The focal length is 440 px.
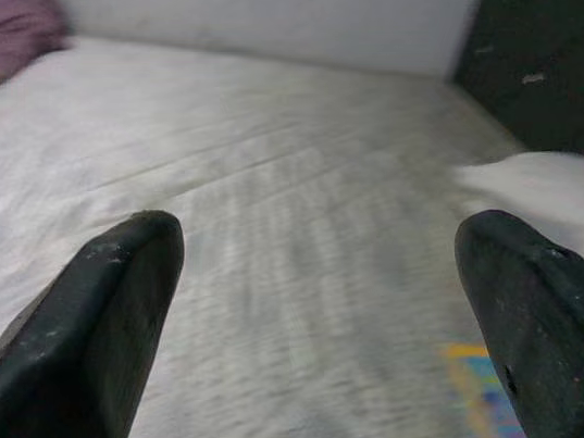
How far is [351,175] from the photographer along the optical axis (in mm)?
861

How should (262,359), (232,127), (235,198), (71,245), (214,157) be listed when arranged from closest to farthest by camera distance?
(262,359) → (71,245) → (235,198) → (214,157) → (232,127)

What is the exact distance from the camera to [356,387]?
0.49 m

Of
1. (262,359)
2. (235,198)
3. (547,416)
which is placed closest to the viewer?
(547,416)

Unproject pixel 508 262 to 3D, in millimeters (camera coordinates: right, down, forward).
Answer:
(39, 8, 79)

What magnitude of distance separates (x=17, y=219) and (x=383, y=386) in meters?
0.55

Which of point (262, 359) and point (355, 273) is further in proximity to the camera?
point (355, 273)

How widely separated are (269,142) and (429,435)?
0.63 m

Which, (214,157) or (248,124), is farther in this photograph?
(248,124)

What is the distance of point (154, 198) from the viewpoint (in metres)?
0.71

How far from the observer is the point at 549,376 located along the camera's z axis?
0.227 ft

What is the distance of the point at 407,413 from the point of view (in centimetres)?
47.4

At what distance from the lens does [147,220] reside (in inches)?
3.53

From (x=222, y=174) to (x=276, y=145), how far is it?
0.17m

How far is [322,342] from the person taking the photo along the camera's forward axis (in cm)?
53.2

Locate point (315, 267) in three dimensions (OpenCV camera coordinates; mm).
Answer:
(34, 69, 634)

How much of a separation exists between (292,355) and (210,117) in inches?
24.73

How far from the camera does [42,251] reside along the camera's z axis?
1.933ft

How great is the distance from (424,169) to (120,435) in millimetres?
920

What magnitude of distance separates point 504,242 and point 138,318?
0.221 ft

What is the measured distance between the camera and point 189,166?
80.3cm

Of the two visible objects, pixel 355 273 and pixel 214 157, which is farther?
pixel 214 157

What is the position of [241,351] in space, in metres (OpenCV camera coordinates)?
(-0.057, 0.150, 0.507)
